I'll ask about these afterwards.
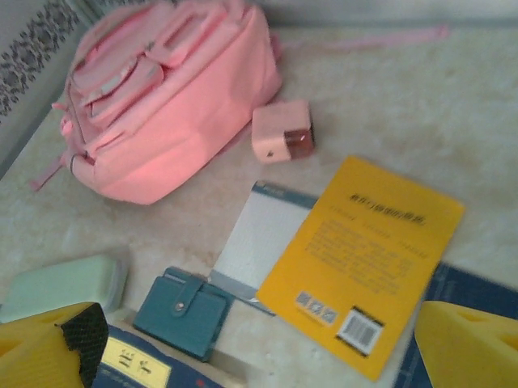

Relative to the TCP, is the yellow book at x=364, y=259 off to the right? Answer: yes
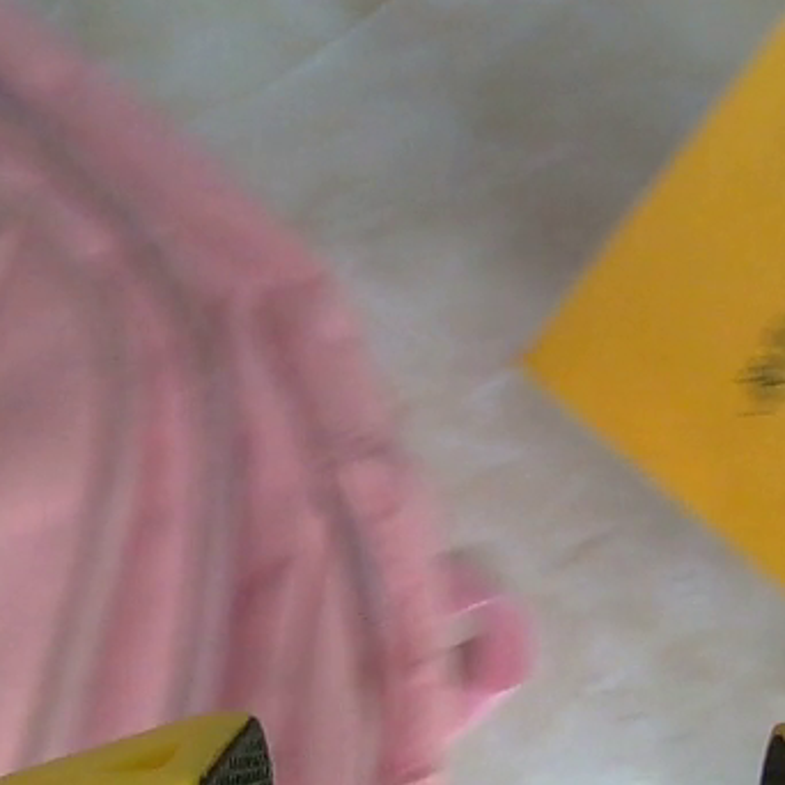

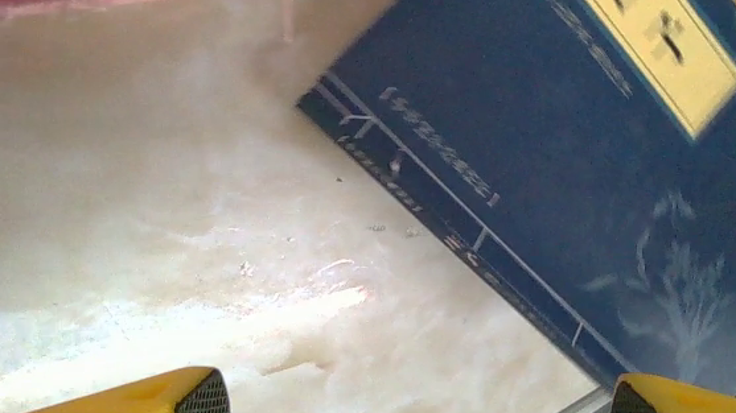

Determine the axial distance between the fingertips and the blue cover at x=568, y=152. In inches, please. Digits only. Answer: 3.6
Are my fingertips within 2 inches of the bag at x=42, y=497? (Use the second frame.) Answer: no
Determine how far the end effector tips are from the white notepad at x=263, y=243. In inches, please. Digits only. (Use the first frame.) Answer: 11.7
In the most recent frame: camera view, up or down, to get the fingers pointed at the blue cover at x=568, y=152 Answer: up
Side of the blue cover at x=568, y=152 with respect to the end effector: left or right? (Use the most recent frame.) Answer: right
